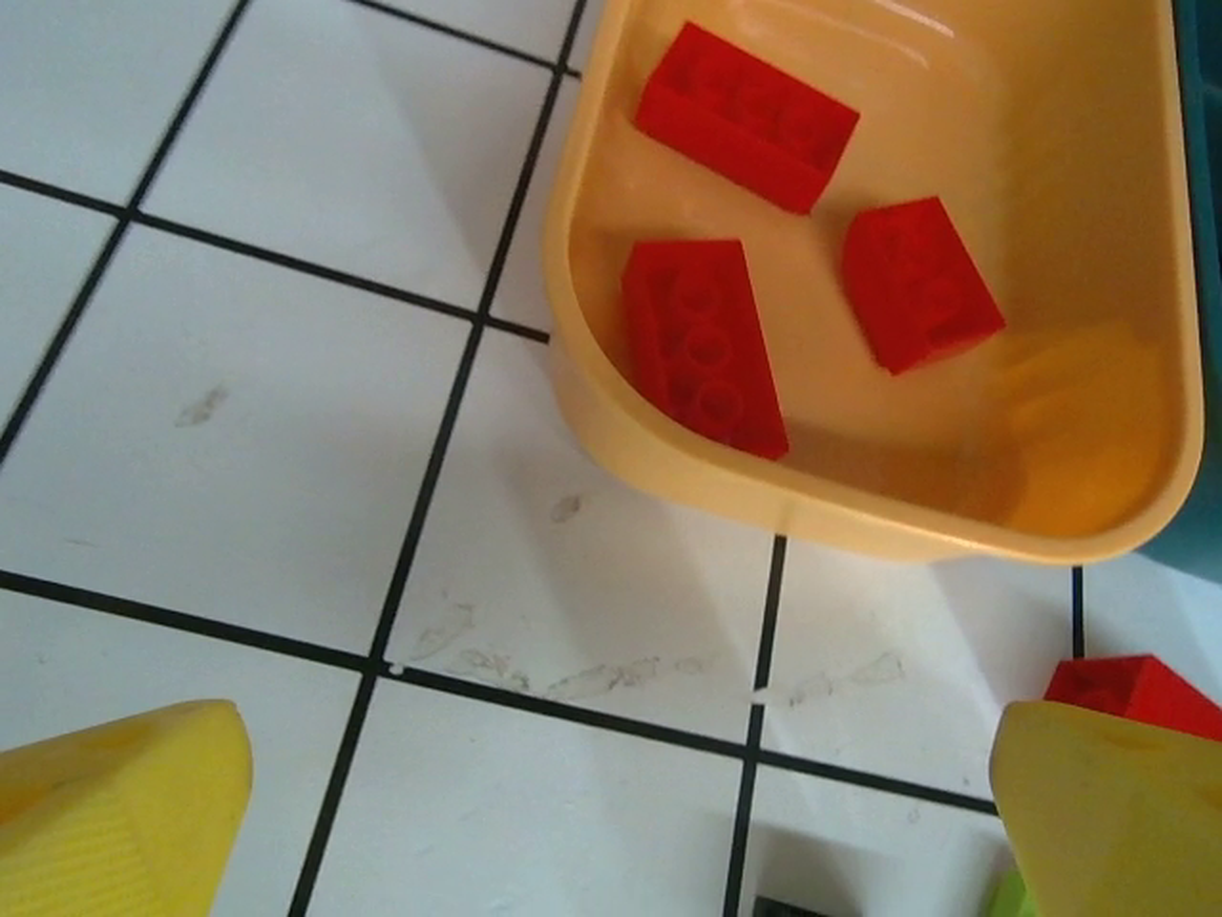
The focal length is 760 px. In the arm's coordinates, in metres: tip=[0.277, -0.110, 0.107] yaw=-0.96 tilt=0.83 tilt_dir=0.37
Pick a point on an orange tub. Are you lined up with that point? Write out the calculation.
Orange tub: pixel (1045, 444)
Spot straight below the gripper: (513, 731)
Gap right in the image ~ 0.145 m
Gap up in the image ~ 0.078 m
Image right, in the arm's axes = (cos(yaw), sin(yaw)) = (cos(-0.96), sin(-0.96)) = (0.574, -0.819)
Image up, in the arm's axes = (-sin(yaw), cos(yaw)) = (0.819, 0.574)
Move = gap right * image right + gap up * image up = 0.145 * (0.574, -0.819) + 0.078 * (0.819, 0.574) = (0.147, -0.074) m
New position = tip + move = (0.277, -0.110) + (0.147, -0.074) = (0.424, -0.184) m
Distance to move = sqrt(0.147**2 + (-0.074)**2) = 0.165 m
Lined up (within 0.02 m)? 0.165 >= 0.02, so no
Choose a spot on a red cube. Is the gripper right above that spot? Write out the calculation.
Red cube: pixel (722, 106)
Spot straight below the gripper: (513, 731)
Gap right in the image ~ 0.053 m
Gap up in the image ~ 0.182 m
Image right, in the arm's axes = (cos(yaw), sin(yaw)) = (cos(-0.96), sin(-0.96)) = (0.574, -0.819)
Image up, in the arm's axes = (-sin(yaw), cos(yaw)) = (0.819, 0.574)
Move = gap right * image right + gap up * image up = 0.053 * (0.574, -0.819) + 0.182 * (0.819, 0.574) = (0.179, 0.061) m
New position = tip + move = (0.277, -0.110) + (0.179, 0.061) = (0.456, -0.049) m
Distance to move = sqrt(0.179**2 + 0.061**2) = 0.189 m
Lined up (within 0.02 m)? 0.189 >= 0.02, so no
